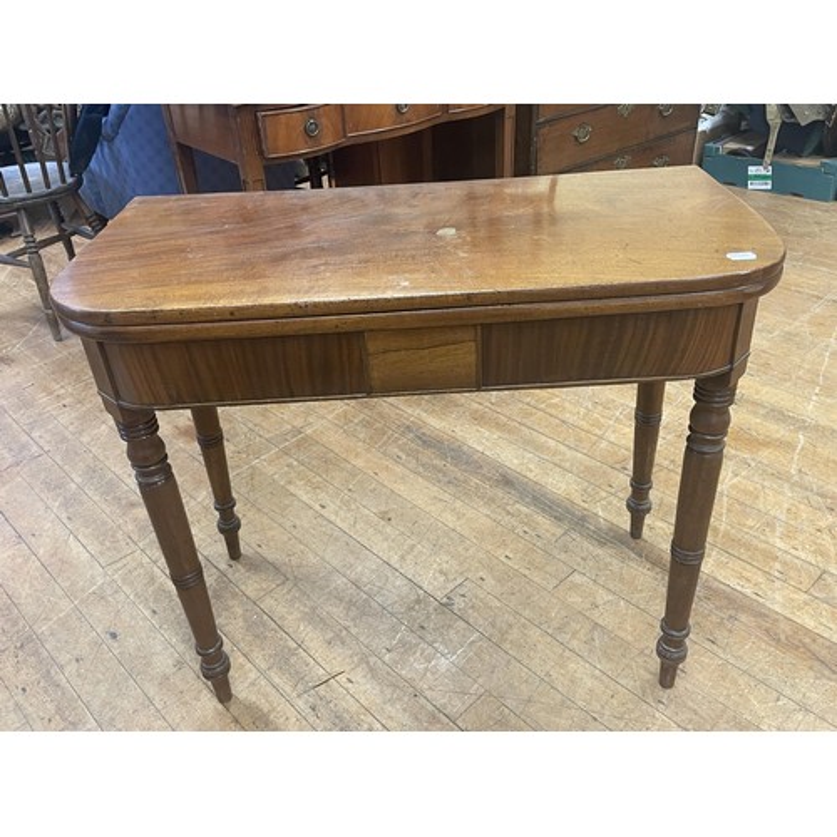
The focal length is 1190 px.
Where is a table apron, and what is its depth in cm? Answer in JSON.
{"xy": [424, 360], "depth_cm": 149.9}
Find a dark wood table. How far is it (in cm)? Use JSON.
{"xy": [424, 322], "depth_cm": 144.8}
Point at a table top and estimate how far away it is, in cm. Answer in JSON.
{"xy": [414, 246], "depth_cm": 156.5}
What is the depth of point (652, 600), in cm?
199.6
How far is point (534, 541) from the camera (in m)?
2.14
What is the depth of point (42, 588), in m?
2.10
